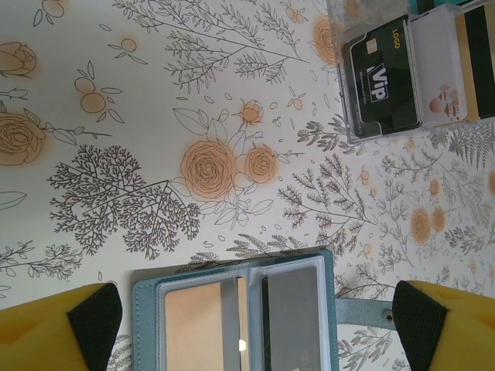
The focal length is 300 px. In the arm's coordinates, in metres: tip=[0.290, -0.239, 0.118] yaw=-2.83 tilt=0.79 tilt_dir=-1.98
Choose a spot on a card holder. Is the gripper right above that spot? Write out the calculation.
Card holder: at (240, 314)
Where the gripper would land: (158, 260)
Gap right in the picture ≈ 0.050 m
Gap up in the picture ≈ -0.037 m
Picture right, in the arm's axes = (cos(yaw), sin(yaw)) = (cos(-2.83), sin(-2.83)) = (-0.952, -0.307)
Picture up, in the arm's axes = (-sin(yaw), cos(yaw)) = (0.307, -0.952)
Move = gap right * picture right + gap up * picture up = 0.050 * (-0.952, -0.307) + (-0.037) * (0.307, -0.952) = (-0.059, 0.020) m
Goal = tip + move = (0.290, -0.239) + (-0.059, 0.020) = (0.231, -0.219) m
Distance to move = sqrt((-0.059)^2 + 0.020^2) = 0.062 m
Lined up (within 0.02 m)? 0.062 >= 0.02, so no
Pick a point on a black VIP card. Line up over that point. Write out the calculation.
Black VIP card: at (382, 73)
Where the gripper would land: (158, 260)
Gap right in the picture ≈ 0.177 m
Gap up in the picture ≈ 0.148 m
Picture right, in the arm's axes = (cos(yaw), sin(yaw)) = (cos(-2.83), sin(-2.83)) = (-0.952, -0.307)
Picture up, in the arm's axes = (-sin(yaw), cos(yaw)) = (0.307, -0.952)
Move = gap right * picture right + gap up * picture up = 0.177 * (-0.952, -0.307) + 0.148 * (0.307, -0.952) = (-0.123, -0.195) m
Goal = tip + move = (0.290, -0.239) + (-0.123, -0.195) = (0.167, -0.434) m
Distance to move = sqrt((-0.123)^2 + (-0.195)^2) = 0.231 m
Lined up before the move (within 0.02 m)? 0.231 >= 0.02, so no
